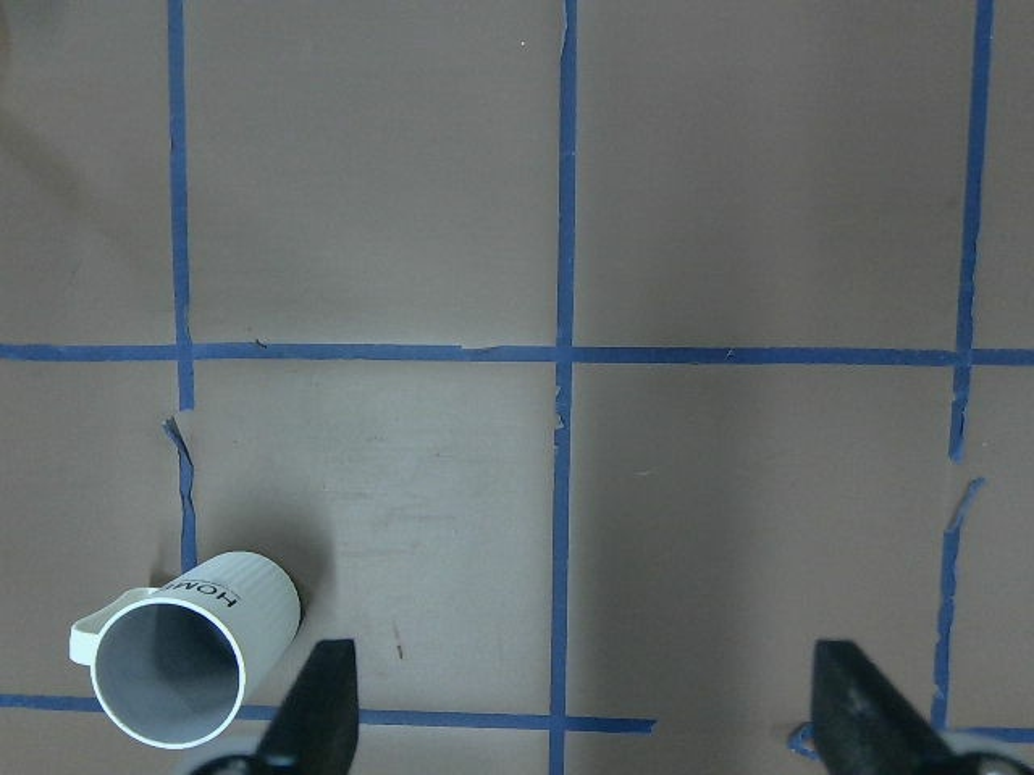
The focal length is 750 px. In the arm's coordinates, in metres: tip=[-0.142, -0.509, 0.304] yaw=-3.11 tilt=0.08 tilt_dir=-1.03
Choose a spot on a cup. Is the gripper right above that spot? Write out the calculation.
Cup: pixel (178, 654)
Where the gripper would land: (566, 462)
Error right in the image: about -0.234 m
Error up in the image: about -0.109 m
Image right, in the arm's axes = (cos(yaw), sin(yaw)) = (cos(-3.11), sin(-3.11)) = (-1.000, -0.032)
Image up, in the arm's axes = (-sin(yaw), cos(yaw)) = (0.032, -1.000)
Move = error right * image right + error up * image up = -0.234 * (-1.000, -0.032) + (-0.109) * (0.032, -1.000) = (0.231, 0.116) m
Goal = tip + move = (-0.142, -0.509) + (0.231, 0.116) = (0.089, -0.393) m
Distance to move = sqrt(0.231^2 + 0.116^2) = 0.258 m
Lined up (within 0.02 m)? 0.258 >= 0.02, so no
